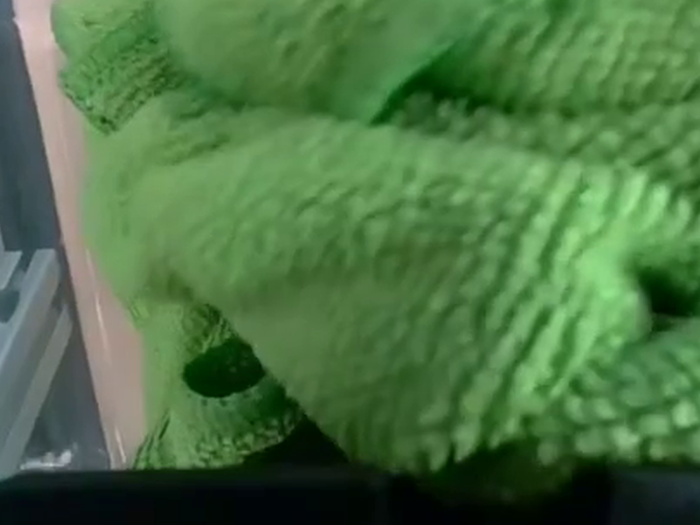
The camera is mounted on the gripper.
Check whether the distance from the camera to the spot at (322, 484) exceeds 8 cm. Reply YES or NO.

NO

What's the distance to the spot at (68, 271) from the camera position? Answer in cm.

17.7 cm

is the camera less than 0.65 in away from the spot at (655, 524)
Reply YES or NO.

NO

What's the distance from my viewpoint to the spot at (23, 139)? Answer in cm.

16.8 cm

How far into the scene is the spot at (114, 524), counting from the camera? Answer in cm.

3.5 cm

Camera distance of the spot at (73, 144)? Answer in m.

0.164 m

